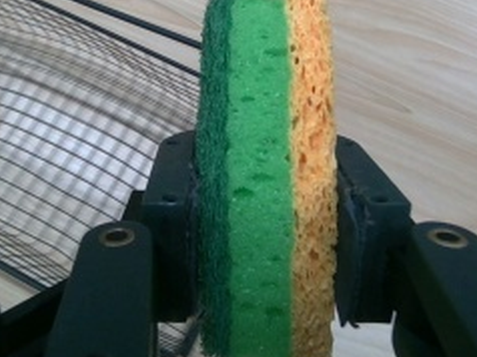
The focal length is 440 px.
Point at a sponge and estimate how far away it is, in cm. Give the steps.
Position in the image: (263, 133)
Edges: (199, 177), (335, 177)
Span in the image = 335 − 199 = 136 px
Actual span ≈ 2.5 cm
Depth = focal length × actual span ÷ span in the image = 440 × 2.5 ÷ 136 = 8.1 cm
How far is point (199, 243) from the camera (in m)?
0.082
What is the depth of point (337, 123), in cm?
33.0
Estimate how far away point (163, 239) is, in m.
0.076
